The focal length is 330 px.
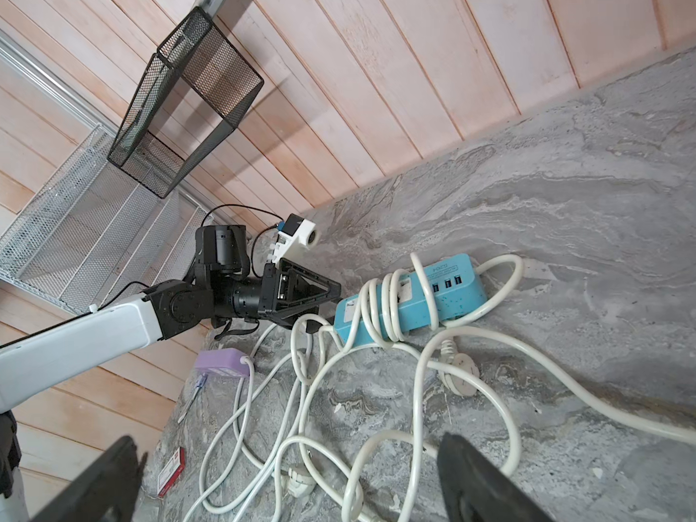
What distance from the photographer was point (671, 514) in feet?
0.743

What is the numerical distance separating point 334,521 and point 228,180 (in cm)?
70.7

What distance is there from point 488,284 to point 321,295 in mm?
194

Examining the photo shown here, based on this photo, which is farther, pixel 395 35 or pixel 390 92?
pixel 390 92

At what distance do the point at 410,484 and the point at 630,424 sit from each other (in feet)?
0.498

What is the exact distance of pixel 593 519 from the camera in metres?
0.242

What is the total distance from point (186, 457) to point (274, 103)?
24.97 inches

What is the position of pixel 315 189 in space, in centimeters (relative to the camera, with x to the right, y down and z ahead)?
(-8.1, -15.0, 75.4)

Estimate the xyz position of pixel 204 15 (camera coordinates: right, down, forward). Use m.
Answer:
(-0.206, -0.326, 0.450)

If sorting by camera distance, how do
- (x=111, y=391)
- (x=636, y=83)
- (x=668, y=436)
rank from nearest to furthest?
(x=668, y=436)
(x=636, y=83)
(x=111, y=391)

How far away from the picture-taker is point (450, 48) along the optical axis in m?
0.477

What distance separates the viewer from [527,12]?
430mm

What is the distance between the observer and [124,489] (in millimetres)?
77

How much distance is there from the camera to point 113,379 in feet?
2.251

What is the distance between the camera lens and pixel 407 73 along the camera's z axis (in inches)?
20.30

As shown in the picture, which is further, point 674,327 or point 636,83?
point 636,83

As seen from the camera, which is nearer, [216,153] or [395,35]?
[395,35]

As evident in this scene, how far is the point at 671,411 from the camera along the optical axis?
25.1 centimetres

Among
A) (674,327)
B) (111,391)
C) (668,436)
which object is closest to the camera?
(668,436)

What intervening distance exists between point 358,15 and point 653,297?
1.437ft

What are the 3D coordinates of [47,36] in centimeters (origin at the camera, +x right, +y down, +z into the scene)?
(-61.2, -43.0, 59.1)

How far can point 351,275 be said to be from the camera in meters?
0.542

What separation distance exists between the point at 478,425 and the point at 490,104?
0.411m
